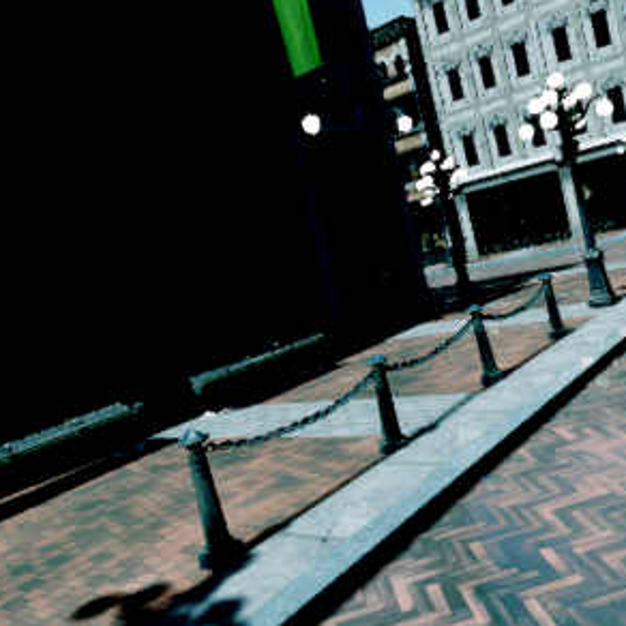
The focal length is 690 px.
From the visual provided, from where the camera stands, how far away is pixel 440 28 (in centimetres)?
2978

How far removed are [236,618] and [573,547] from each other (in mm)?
1912

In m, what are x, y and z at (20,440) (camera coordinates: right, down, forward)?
(-3.21, 1.39, 7.99)

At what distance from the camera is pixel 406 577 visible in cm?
404

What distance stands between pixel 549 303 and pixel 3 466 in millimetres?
6764

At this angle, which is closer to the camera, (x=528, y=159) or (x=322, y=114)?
(x=322, y=114)

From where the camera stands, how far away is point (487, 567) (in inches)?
154

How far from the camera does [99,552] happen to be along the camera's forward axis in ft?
18.1

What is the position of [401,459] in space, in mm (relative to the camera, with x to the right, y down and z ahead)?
(764, 1204, 5701)

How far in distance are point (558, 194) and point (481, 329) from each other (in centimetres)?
2272

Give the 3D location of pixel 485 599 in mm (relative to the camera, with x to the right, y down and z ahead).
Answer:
(920, 1490, 3595)

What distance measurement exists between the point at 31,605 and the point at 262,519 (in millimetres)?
1609

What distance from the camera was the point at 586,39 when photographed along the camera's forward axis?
2582 centimetres

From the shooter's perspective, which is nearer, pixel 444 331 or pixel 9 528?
pixel 9 528

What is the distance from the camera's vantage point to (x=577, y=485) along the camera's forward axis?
4.63 meters

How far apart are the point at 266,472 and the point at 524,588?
126 inches

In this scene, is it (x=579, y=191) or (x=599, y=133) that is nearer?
(x=579, y=191)

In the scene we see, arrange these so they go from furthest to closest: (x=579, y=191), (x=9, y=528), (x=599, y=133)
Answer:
1. (x=599, y=133)
2. (x=579, y=191)
3. (x=9, y=528)

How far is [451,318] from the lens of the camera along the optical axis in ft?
44.3

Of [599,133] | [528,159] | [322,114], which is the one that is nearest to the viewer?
[322,114]

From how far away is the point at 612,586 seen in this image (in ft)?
11.1

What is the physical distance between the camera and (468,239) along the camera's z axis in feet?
102

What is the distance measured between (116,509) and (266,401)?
3470mm
